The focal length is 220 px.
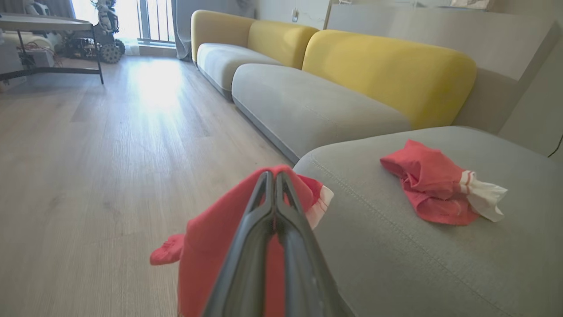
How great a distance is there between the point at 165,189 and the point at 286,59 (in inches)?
61.72

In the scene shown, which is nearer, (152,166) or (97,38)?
(152,166)

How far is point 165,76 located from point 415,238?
253.8 centimetres

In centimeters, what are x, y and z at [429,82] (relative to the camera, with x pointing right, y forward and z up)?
(69.8, 100.5, 35.8)

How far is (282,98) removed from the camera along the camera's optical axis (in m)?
1.075

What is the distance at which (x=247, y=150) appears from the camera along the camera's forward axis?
47.19 inches

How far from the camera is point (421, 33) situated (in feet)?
4.133

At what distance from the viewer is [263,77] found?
1282mm

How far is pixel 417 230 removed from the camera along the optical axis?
38.2 cm

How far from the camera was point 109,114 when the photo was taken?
1302 millimetres

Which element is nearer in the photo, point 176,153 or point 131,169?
point 131,169

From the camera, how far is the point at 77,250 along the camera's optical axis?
582mm

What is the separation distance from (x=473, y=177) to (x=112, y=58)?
3.263 m

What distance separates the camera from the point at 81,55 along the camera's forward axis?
2.308m

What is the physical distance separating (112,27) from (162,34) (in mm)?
840

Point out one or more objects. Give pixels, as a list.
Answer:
- red cloth (205,248)

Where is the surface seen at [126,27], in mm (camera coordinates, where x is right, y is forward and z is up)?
(-2097, 2781, 1775)

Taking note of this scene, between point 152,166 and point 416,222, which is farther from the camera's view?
point 152,166
